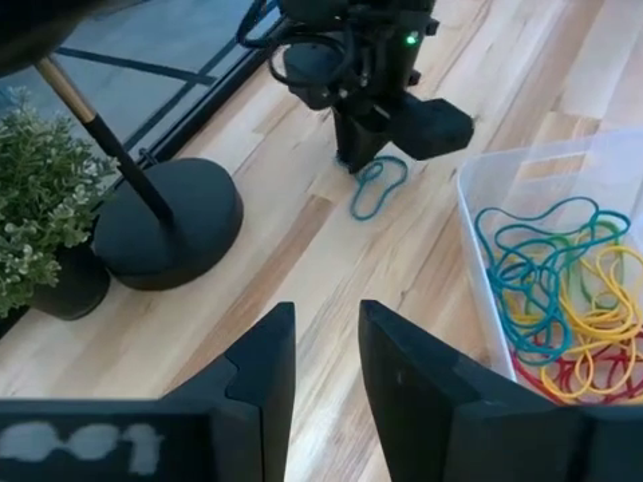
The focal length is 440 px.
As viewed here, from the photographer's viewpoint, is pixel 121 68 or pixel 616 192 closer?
pixel 616 192

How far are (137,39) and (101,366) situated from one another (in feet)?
8.93

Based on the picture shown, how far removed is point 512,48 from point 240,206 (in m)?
0.35

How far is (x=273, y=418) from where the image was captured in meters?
0.07

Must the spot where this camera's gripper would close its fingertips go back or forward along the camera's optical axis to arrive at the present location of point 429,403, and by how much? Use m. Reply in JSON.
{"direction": "back", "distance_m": 0.042}

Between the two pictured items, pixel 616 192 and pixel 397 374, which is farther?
pixel 616 192

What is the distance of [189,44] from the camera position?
2.36 metres

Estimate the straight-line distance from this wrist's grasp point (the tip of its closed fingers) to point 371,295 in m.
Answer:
0.25

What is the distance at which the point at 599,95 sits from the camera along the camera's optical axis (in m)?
0.43

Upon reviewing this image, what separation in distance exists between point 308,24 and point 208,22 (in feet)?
8.37

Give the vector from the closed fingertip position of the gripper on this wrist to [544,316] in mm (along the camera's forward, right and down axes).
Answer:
(187, 145, 30)

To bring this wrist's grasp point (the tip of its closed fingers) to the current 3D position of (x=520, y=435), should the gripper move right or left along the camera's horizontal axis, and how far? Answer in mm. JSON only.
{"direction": "right", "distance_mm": 19}

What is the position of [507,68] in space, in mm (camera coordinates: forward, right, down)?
(479, 198, -185)

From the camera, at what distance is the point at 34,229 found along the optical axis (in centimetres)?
28.0

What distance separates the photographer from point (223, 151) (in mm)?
496

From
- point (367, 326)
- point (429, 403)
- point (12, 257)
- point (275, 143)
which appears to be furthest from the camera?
point (275, 143)

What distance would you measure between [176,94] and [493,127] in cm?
197.6

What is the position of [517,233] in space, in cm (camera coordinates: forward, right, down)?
(35.8, 15.6, -0.6)

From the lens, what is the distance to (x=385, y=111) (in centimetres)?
35.5

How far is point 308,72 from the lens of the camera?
32.2 centimetres

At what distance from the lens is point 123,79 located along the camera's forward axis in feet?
7.51

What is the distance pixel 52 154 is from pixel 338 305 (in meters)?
0.25

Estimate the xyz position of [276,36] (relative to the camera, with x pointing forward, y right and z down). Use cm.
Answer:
(31.2, -3.3, -14.8)

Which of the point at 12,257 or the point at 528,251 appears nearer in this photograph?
the point at 12,257

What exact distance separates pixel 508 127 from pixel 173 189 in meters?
0.34

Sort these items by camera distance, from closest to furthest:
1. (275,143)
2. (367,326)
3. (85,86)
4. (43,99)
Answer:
(367,326), (43,99), (275,143), (85,86)

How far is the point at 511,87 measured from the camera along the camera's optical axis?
0.46 metres
